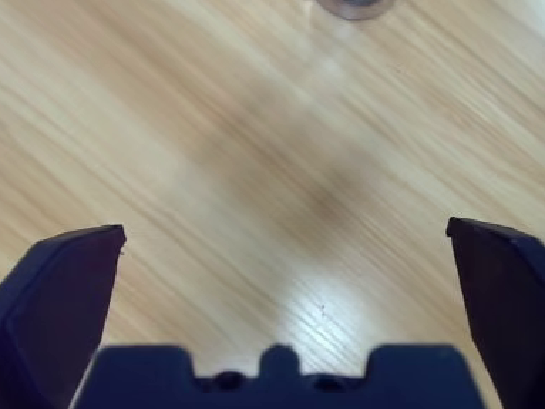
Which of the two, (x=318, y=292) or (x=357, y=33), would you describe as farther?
(x=357, y=33)

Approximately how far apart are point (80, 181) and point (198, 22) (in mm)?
138

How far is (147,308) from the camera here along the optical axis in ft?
0.94

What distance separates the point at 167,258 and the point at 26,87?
15.4 cm

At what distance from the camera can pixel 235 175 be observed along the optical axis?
0.976 ft

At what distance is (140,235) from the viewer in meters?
0.29

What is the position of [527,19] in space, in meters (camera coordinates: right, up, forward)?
(0.180, 0.130, 0.309)

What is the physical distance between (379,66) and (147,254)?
207 millimetres

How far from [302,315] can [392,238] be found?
0.269ft

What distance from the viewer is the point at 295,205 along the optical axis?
295 mm

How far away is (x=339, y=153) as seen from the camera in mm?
299

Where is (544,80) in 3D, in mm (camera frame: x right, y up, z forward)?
(191, 87, 304)

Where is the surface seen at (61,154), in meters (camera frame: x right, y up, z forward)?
(-0.145, 0.034, 0.300)

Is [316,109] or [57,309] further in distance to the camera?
[316,109]

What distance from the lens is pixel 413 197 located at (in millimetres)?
294

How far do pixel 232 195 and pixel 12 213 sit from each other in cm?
15.2

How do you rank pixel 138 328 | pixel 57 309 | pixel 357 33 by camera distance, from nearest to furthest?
pixel 57 309, pixel 138 328, pixel 357 33

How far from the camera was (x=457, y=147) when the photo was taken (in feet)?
0.98

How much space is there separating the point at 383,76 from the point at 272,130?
86 millimetres

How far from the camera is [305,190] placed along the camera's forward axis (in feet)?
0.97

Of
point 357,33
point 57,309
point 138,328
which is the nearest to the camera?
point 57,309

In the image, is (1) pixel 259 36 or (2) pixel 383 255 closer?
(2) pixel 383 255

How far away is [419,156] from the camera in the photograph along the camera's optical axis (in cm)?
29.8
